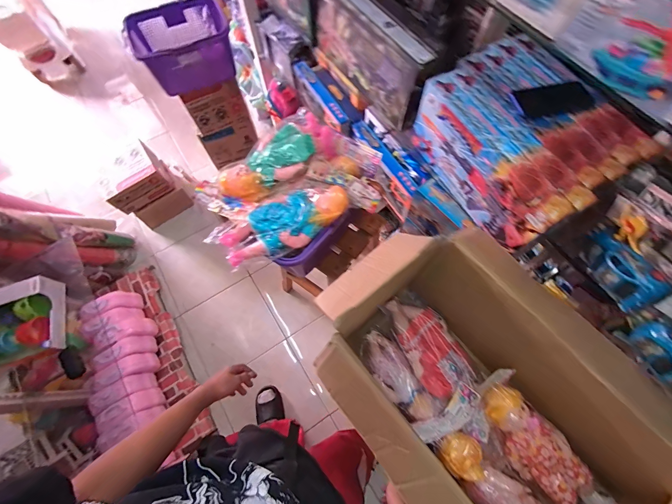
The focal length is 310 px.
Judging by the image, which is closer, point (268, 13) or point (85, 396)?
point (85, 396)

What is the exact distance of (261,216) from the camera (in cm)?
71.4

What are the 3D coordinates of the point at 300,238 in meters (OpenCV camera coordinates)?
(-0.084, -0.031, 0.727)

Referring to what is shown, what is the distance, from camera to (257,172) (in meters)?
0.765

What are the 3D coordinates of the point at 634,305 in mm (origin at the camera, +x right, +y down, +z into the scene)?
(525, 94, 544)

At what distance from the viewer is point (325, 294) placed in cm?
64.8

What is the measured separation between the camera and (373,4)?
29.62 inches

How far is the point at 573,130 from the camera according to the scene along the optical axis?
2.073 feet

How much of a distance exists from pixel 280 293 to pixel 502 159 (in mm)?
1222

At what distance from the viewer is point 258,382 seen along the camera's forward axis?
1462 mm

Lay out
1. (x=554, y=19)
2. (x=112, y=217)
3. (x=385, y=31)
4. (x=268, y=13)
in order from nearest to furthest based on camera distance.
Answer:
(x=554, y=19) < (x=385, y=31) < (x=268, y=13) < (x=112, y=217)

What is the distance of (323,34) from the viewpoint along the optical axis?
925 millimetres

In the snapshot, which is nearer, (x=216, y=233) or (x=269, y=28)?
(x=216, y=233)

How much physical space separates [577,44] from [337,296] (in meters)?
0.528

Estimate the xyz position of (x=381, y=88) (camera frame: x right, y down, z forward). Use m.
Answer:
(0.125, -0.446, 0.839)

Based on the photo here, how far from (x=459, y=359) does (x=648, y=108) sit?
588mm

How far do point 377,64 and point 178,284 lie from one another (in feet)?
4.454

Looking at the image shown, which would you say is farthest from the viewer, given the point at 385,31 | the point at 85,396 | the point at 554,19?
the point at 85,396

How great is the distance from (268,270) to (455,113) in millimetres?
1197

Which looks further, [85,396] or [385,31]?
[85,396]

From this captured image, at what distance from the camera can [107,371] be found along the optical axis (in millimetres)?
1196

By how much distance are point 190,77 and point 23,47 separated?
4.816 ft

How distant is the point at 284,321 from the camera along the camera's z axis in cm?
156.4
